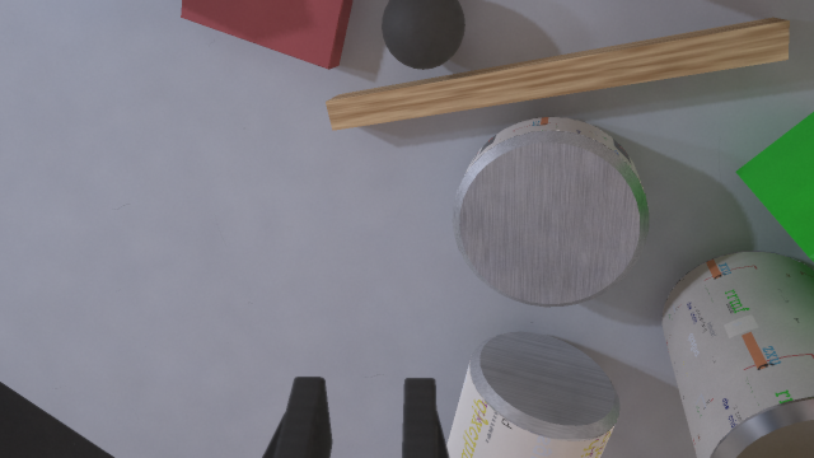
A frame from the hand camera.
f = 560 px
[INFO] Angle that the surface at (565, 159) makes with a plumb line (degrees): 90
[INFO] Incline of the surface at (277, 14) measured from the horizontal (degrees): 0
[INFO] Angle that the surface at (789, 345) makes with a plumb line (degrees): 0
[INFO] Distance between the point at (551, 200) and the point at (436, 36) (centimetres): 8
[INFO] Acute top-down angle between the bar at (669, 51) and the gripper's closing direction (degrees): 11
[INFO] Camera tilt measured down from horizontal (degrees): 62
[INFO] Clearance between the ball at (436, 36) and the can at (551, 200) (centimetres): 4
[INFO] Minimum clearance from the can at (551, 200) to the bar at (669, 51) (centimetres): 1
